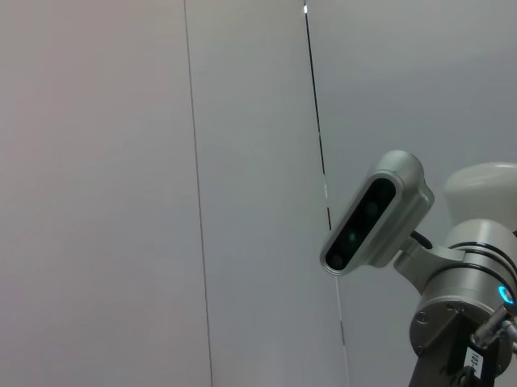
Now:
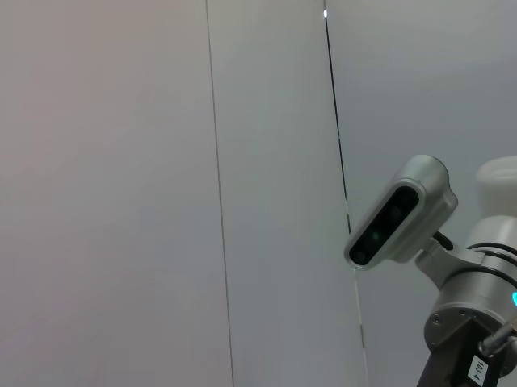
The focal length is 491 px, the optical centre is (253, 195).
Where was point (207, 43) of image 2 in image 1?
[184, 38]
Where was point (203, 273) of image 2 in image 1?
[180, 274]
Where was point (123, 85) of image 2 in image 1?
[95, 79]
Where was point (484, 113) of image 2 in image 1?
[463, 112]
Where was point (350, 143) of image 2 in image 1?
[331, 142]
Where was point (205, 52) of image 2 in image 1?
[182, 47]
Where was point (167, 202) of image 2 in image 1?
[142, 201]
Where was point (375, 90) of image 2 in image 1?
[355, 88]
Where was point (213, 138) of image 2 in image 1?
[191, 135]
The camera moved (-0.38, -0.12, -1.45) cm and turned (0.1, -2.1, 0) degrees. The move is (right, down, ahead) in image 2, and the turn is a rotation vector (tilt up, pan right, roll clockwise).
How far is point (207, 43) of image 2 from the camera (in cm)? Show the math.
Same point in image 1: (184, 38)
Lens distortion: small
Without the rotation = (184, 38) rotated by (-0.1, 2.1, 0) degrees = (202, 40)
Shift in x = 202 - 207 = -5 px, too small to triangulate
Estimated depth ≈ 65.4 cm
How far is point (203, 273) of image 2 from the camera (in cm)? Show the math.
Same point in image 1: (180, 274)
Lens distortion: small
Without the rotation = (180, 274) rotated by (-0.1, 2.1, 0) degrees = (198, 275)
Shift in x = 198 - 203 = -5 px, too small to triangulate
Estimated depth ≈ 58.1 cm
